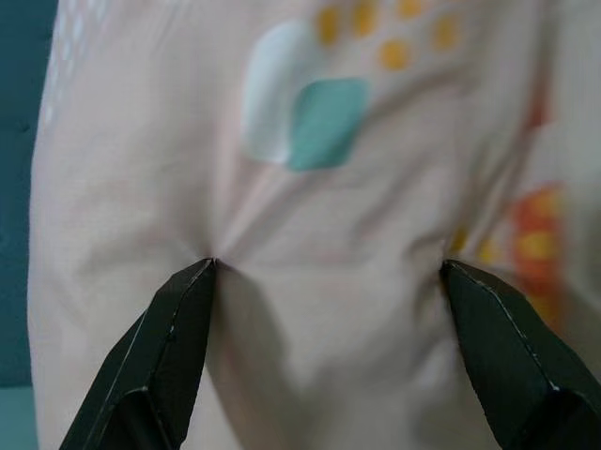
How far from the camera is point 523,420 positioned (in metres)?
0.07

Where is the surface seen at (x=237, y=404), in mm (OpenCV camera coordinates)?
(-17, 49, 101)

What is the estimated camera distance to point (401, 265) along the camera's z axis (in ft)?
0.32

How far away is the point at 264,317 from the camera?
4.08 inches

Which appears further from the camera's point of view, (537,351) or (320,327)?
(320,327)

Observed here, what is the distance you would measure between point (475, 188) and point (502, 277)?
25mm

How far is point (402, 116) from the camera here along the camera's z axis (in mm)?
94

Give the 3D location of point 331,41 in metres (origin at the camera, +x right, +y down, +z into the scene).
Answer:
(0.008, -0.045, 0.095)

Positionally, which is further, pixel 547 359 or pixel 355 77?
pixel 355 77

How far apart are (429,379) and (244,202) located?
0.07 meters

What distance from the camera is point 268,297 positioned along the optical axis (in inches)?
4.11

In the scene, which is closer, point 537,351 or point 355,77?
point 537,351

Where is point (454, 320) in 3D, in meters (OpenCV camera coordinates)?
(0.040, 0.026, 0.099)

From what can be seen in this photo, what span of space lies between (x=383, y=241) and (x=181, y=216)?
5.7cm

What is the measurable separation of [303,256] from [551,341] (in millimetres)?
58

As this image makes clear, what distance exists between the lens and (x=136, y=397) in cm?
6.4

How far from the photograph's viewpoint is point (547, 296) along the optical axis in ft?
0.32

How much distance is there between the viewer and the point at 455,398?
97 millimetres

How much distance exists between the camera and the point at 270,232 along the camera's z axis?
0.343 ft

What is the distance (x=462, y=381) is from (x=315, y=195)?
6.2 centimetres
